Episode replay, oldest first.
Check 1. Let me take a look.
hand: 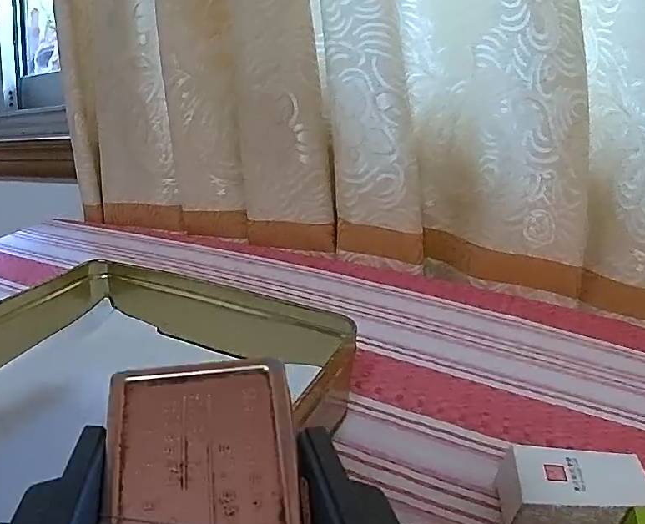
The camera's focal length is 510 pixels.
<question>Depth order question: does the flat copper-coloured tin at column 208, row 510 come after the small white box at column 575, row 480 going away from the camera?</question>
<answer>No</answer>
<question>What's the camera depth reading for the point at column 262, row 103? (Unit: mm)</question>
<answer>Roughly 478 mm from the viewpoint.</answer>
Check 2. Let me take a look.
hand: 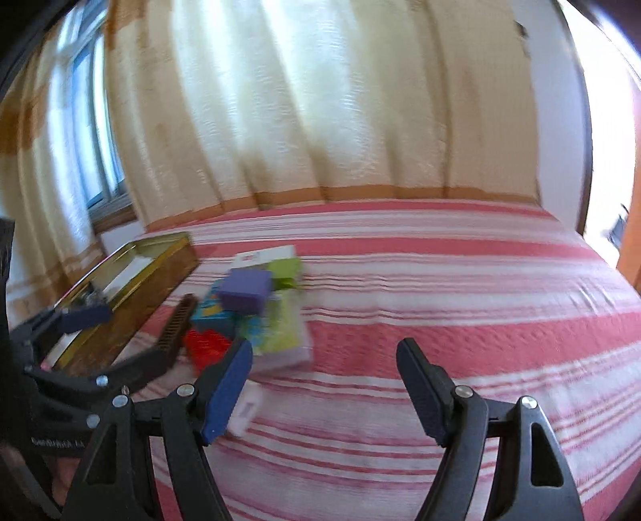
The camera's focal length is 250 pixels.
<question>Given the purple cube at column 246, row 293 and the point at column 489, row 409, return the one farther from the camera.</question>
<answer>The purple cube at column 246, row 293.</answer>
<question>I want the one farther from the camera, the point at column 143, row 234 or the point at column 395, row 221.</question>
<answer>The point at column 143, row 234 is further away.</answer>
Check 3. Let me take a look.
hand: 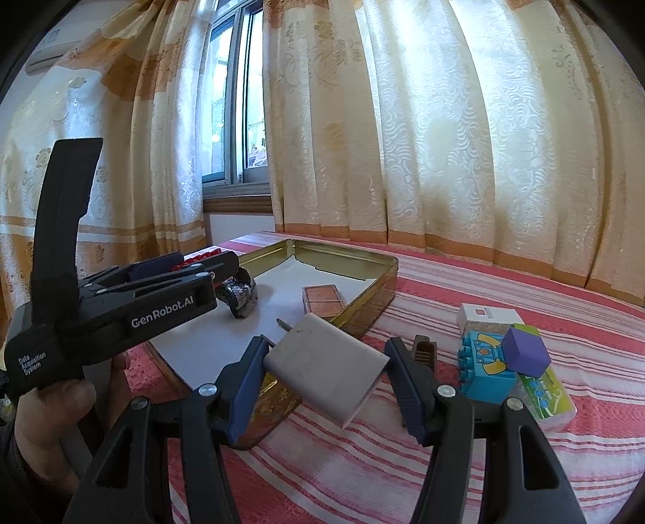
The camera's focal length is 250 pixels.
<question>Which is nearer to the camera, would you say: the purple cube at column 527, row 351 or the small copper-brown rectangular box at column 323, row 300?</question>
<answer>Pretty sure it's the purple cube.</answer>
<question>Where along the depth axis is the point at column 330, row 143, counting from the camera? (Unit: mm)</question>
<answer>524 mm.</answer>
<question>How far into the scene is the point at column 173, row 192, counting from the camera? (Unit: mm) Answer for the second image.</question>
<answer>The depth is 535 mm.</answer>
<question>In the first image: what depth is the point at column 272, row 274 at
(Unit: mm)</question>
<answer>The point at column 272, row 274 sits about 471 mm away.</answer>
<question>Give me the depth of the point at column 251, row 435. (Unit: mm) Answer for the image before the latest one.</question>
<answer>Approximately 126 mm.</answer>
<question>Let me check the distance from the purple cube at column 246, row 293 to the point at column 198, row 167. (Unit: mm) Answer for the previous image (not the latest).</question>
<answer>It comes to 474 mm.</answer>
